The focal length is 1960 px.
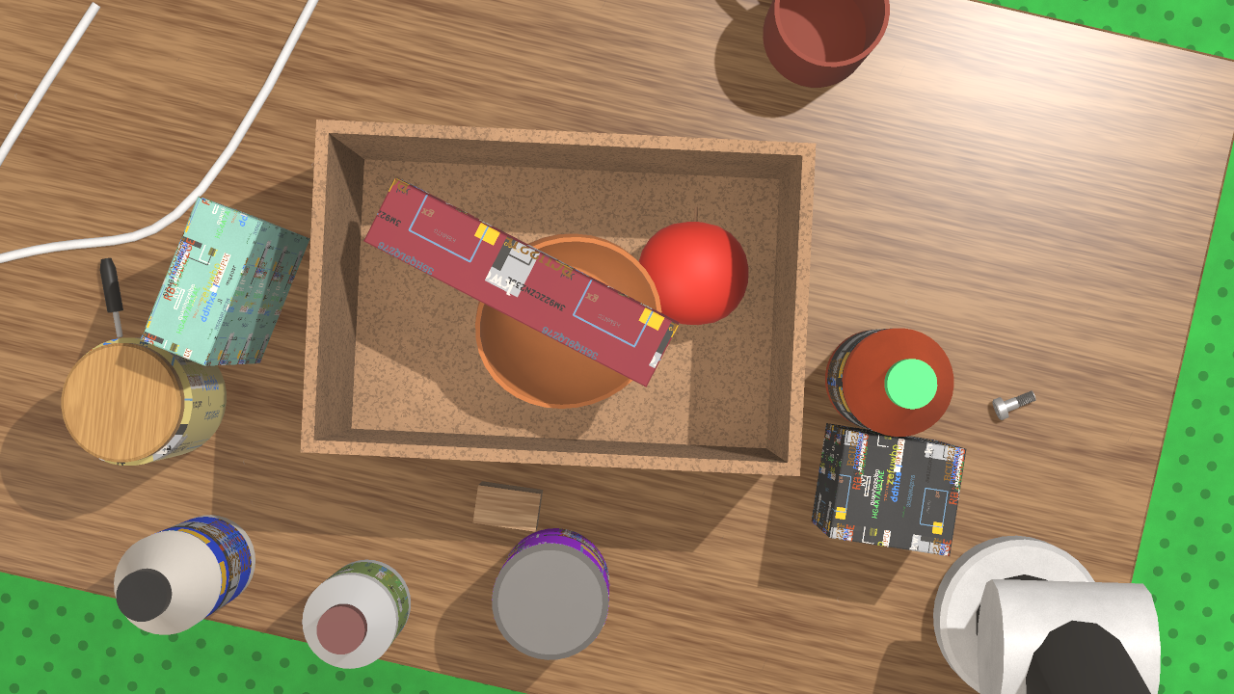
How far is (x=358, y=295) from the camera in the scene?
1343mm

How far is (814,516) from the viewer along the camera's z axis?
1332mm

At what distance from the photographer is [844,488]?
4.028 feet

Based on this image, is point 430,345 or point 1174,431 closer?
point 430,345

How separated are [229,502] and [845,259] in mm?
454

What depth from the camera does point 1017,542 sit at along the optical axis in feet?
4.309

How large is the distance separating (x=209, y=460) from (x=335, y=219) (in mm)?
225

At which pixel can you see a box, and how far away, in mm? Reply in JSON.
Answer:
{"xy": [521, 281], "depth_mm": 1204}

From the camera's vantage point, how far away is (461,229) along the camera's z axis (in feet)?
3.949

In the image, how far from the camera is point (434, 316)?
1343 mm

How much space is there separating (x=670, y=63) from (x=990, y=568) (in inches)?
15.95

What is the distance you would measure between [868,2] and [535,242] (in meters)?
0.279

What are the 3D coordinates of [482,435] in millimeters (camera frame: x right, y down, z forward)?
(-92, 60, 1338)

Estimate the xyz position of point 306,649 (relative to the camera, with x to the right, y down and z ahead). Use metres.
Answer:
(-0.343, 0.334, 2.166)

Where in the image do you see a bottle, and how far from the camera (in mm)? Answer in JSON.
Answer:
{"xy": [890, 381], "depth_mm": 1174}

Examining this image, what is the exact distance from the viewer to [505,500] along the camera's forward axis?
1307 millimetres

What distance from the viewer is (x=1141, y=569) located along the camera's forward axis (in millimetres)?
2166

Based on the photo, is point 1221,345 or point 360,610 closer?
point 360,610

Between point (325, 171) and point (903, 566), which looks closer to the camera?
point (325, 171)
